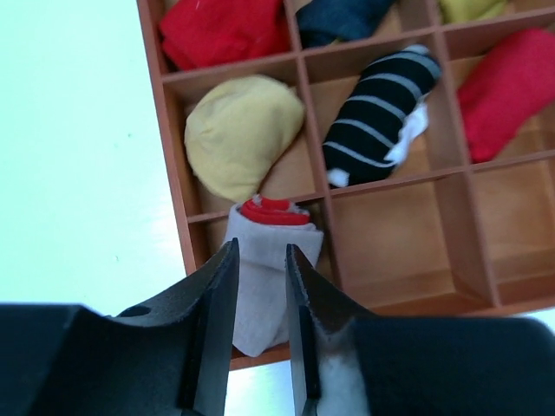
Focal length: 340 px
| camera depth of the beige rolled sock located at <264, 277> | 18.8cm |
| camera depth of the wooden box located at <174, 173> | 19.6cm |
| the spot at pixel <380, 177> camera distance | 21.2cm |
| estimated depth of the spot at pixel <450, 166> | 21.1cm |
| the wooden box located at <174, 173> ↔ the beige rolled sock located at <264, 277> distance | 7.9cm |
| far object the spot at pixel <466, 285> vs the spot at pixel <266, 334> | the spot at pixel <466, 285> |
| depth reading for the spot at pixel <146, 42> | 19.8cm |
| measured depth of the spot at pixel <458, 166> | 19.7cm |
